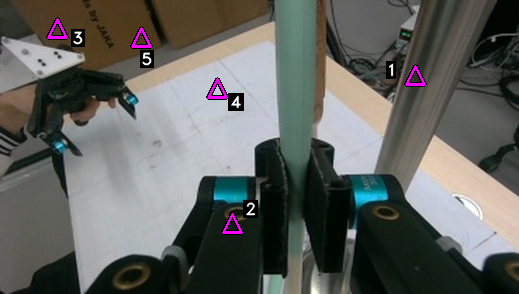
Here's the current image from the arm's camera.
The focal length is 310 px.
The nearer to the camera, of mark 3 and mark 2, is mark 2.
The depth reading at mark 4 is 65.3cm.
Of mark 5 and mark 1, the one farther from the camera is mark 5.
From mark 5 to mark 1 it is 215.0cm.
